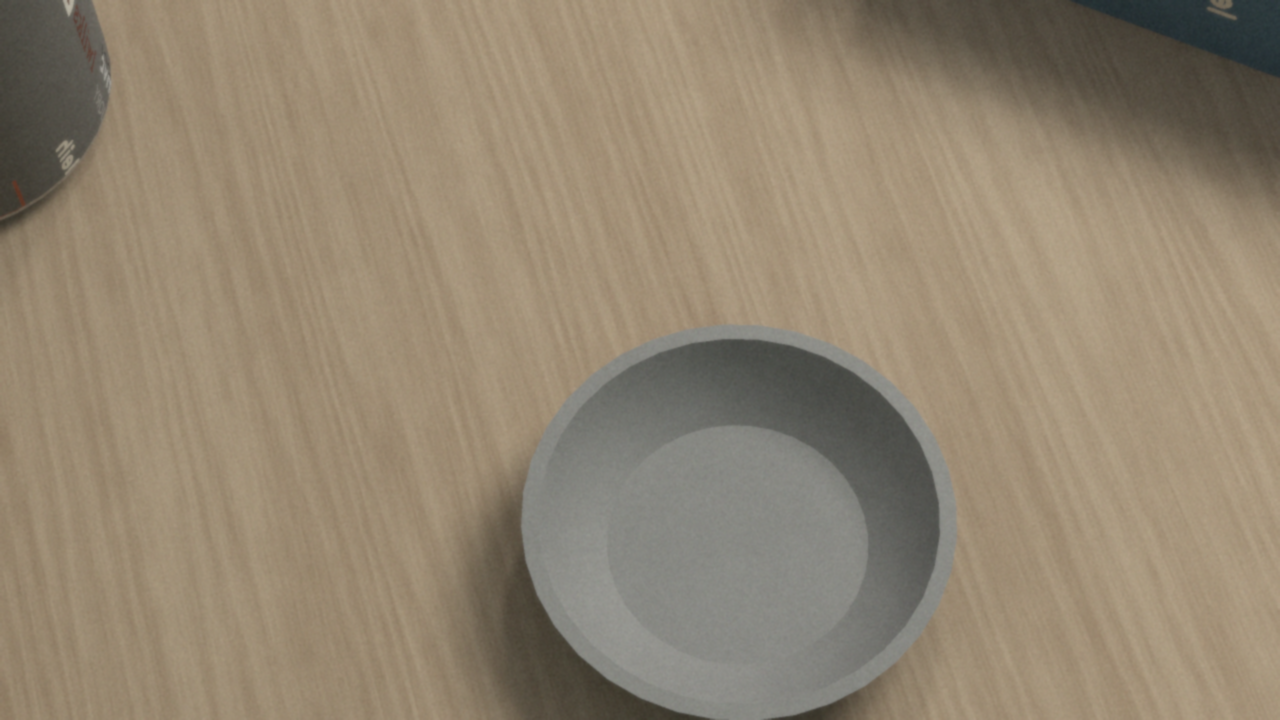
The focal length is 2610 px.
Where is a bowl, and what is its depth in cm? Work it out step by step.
Pixel: (739, 522)
Edges: (522, 521), (956, 521)
Span in the image = 956 - 522 = 434 px
Physical span ~ 7.6 cm
Distance from the camera = focal length * physical span / span in the image = 2610 * 7.6 / 434 = 45.7 cm
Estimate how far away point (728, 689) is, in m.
0.452
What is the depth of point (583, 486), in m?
0.471
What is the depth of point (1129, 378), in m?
0.490
